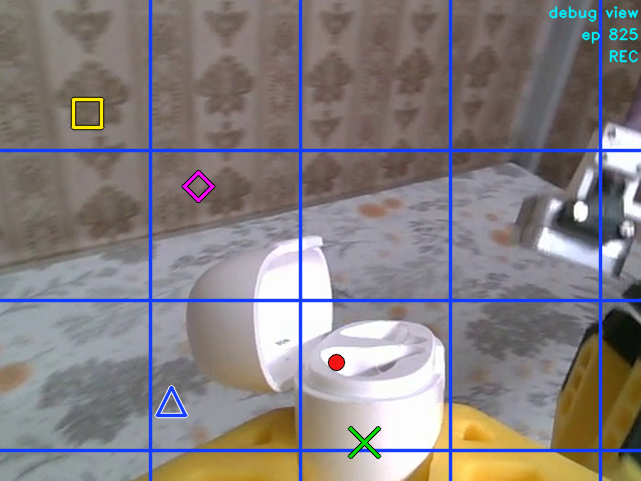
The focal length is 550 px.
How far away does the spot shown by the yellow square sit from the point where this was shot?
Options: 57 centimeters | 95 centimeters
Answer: 57 centimeters
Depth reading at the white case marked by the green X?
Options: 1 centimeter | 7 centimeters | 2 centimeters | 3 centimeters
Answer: 7 centimeters
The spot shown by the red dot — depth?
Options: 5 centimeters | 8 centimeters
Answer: 8 centimeters
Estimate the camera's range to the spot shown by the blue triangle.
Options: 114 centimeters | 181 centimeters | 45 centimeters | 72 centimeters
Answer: 45 centimeters
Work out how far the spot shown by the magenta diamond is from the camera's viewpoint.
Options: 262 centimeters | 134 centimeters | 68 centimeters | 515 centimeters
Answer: 68 centimeters
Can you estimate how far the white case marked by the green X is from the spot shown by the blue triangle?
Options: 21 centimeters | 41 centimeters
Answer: 41 centimeters
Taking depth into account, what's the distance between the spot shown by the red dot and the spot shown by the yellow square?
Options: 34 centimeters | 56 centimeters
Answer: 56 centimeters
